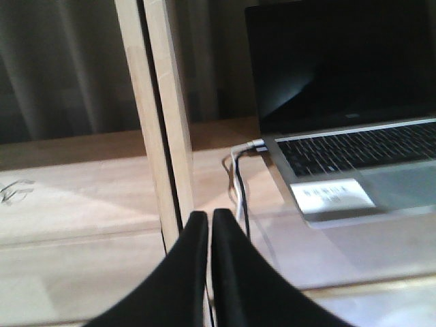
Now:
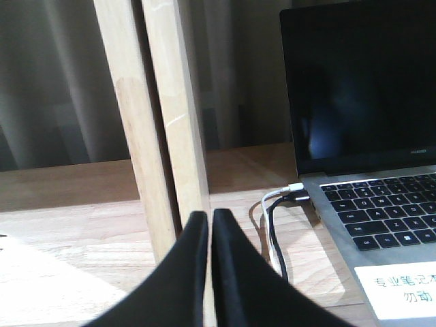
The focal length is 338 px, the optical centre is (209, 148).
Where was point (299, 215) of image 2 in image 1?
[258, 160]
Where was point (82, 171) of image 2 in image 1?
[89, 140]
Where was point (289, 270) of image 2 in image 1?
[247, 192]
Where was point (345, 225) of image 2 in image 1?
[289, 164]
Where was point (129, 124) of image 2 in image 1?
[135, 78]
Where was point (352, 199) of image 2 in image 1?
[298, 149]
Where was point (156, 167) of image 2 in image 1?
[153, 108]
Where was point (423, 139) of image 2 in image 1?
[356, 107]
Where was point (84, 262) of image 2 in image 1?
[98, 194]
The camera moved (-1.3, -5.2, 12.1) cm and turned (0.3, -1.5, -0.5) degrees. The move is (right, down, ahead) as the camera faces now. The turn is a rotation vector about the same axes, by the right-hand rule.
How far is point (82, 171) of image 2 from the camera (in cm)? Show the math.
In image 1: (89, 140)
Lens distortion: small
With the camera's turn undone = (89, 140) rotated by (-0.3, 1.5, 0.5) degrees = (99, 141)
Parallax in y = 141 - 171 = -30 px
Pixels from centre = 141 - 148 = -7 px
Depth = (focal length * move down - pixels from centre * move ahead) / parallax = (338 * (-5.2) - (-7) * 12.1) / (-30) = (-1757.6 - (-84.7)) / (-30) = -1672.9 / (-30) = 55.8 cm
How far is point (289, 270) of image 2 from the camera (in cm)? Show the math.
In image 1: (247, 192)
Lens distortion: small
With the camera's turn undone = (247, 192) rotated by (-0.3, 1.5, 0.5) degrees = (256, 194)
Parallax in y = 194 - 270 = -76 px
Pixels from centre = 194 - 148 = 46 px
Depth = (focal length * move down - pixels from centre * move ahead) / parallax = (338 * (-5.2) - 46 * 12.1) / (-76) = (-1757.6 - 556.6) / (-76) = -2314.2 / (-76) = 30.4 cm
